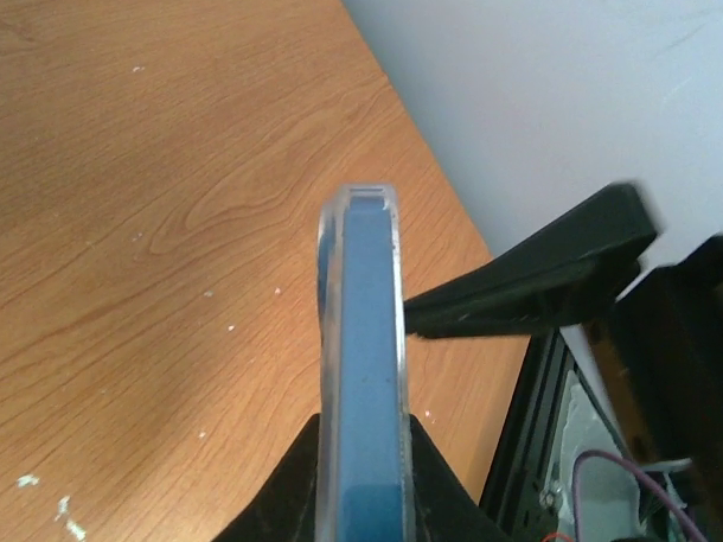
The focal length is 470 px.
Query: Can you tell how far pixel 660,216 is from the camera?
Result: About 464 millimeters.
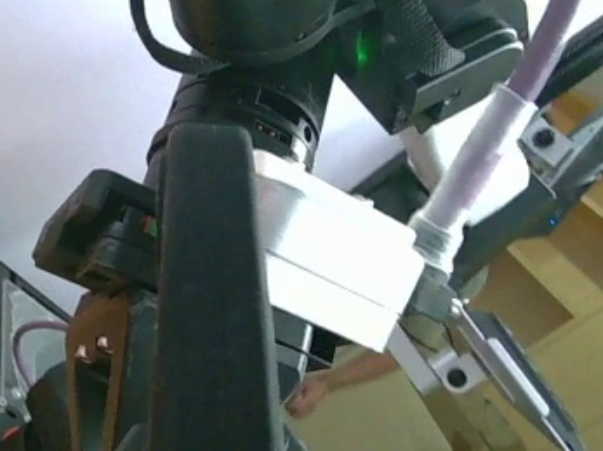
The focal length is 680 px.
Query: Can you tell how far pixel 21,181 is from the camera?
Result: About 683 millimeters.
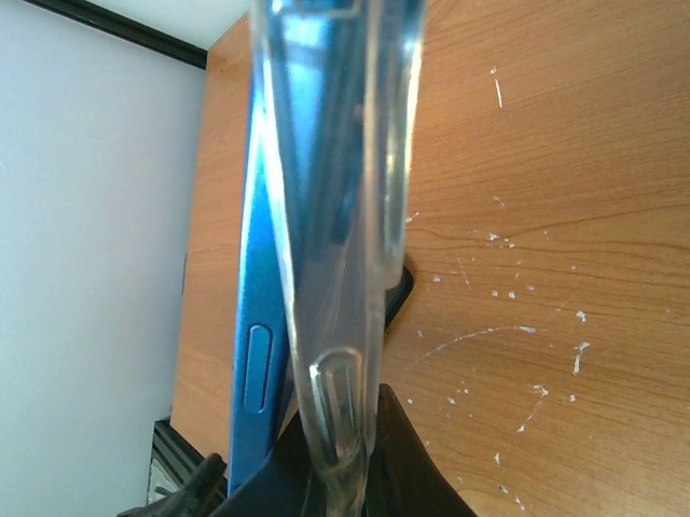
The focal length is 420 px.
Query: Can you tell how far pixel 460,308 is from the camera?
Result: About 313 millimeters.
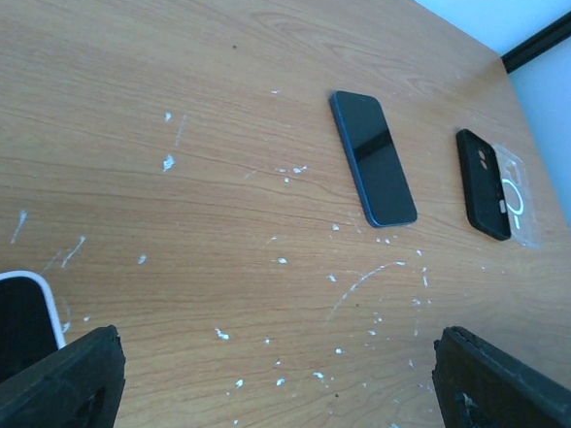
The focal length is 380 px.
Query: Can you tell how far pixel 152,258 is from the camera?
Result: About 232 millimeters.
